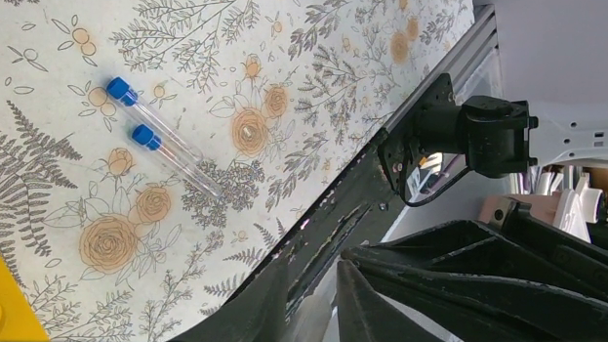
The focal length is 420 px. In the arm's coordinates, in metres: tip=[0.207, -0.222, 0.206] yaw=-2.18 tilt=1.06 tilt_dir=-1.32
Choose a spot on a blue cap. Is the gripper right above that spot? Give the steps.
Blue cap: at (119, 89)
Where the gripper would land: (87, 207)
Gap right in the image ≈ 0.019 m
Gap up in the image ≈ 0.077 m
Image right, in the arm's axes = (cos(yaw), sin(yaw)) = (cos(-2.18), sin(-2.18)) = (-0.572, -0.820)
Image up, in the arm's axes = (-sin(yaw), cos(yaw)) = (0.820, -0.572)
Move = gap right · image right + gap up · image up = 0.019 · (-0.572, -0.820) + 0.077 · (0.820, -0.572) = (0.052, -0.060) m
Target = tip + move = (0.207, -0.222) + (0.052, -0.060) = (0.259, -0.282) m
Length of the move = √(0.052² + (-0.060)²) = 0.079 m
Lined up (within 0.02 m)? 0.079 ≥ 0.02, so no
